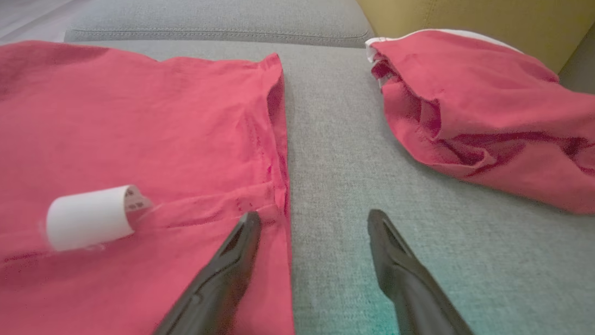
Prompt: The spot at (594, 278) further away than the yellow cushion at pixel (477, 7)? True or false?
Response: false

Prompt: Measure the spot at (516, 223) to the spot at (424, 6), straight line. Answer in a sentence.
Response: They're about 15.7 inches apart.

Prompt: How far off is the spot at (424, 6) from whoever took this picture? Answer in a sentence.
Response: That's 16.4 inches.

Prompt: Depth order question: does the spot at (516, 223) come after the spot at (167, 81) going away from the camera? True or false?
Response: false

Prompt: Less than 2 inches between the lens and the spot at (277, 298)? True or false?
Response: false

